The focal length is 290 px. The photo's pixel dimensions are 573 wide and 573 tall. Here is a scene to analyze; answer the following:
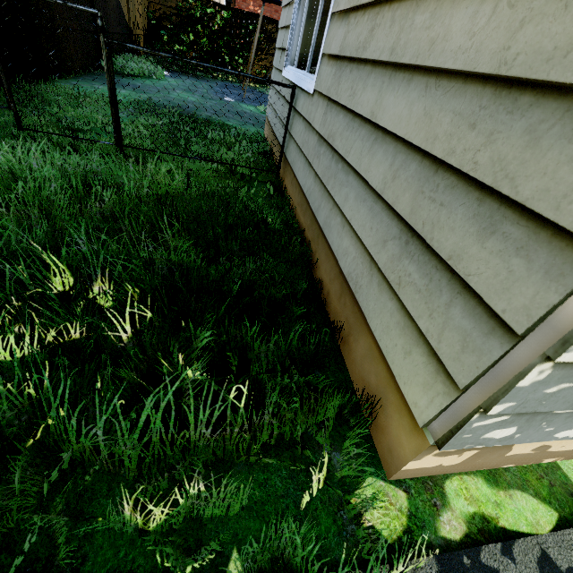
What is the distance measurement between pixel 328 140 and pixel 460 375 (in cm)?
185

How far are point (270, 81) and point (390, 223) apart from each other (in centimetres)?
266

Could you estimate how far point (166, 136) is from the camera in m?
4.10

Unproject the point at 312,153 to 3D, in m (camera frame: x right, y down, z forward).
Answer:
(0.22, -1.15, 2.49)

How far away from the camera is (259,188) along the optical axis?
3475mm

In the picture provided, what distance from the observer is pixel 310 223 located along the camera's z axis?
8.13 feet

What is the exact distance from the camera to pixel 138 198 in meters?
2.26

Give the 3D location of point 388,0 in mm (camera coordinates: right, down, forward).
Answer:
(521, -1467, 1470)

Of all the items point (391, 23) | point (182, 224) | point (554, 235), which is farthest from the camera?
point (182, 224)

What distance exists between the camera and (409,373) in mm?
1103

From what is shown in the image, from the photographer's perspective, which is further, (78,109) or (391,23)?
(78,109)

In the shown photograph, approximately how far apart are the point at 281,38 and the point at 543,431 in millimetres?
5544

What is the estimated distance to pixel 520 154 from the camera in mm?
753

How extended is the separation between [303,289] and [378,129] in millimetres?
1011

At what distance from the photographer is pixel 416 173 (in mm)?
1153

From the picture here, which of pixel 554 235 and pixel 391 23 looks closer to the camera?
pixel 554 235

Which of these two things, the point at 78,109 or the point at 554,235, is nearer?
the point at 554,235

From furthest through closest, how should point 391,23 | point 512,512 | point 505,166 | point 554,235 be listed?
point 391,23
point 512,512
point 505,166
point 554,235

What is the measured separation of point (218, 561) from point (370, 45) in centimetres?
243

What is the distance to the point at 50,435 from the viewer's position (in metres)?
0.97

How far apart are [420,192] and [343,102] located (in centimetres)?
116

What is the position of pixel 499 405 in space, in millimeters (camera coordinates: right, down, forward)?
(590, 329, 795)

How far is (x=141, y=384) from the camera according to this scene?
131 centimetres
